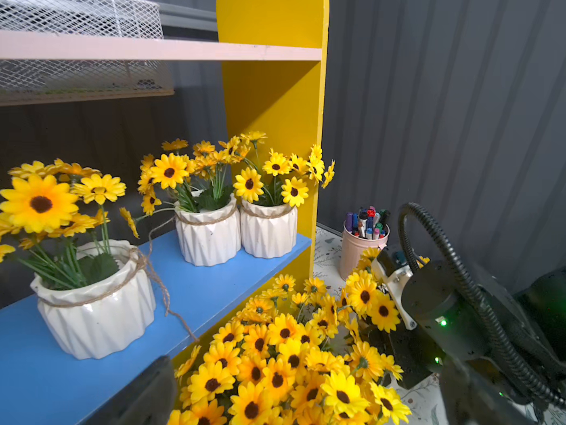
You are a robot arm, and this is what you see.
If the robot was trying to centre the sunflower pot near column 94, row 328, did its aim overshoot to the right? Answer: yes
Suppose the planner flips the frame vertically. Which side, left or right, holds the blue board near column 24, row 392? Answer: left
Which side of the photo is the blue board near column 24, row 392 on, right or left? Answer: left
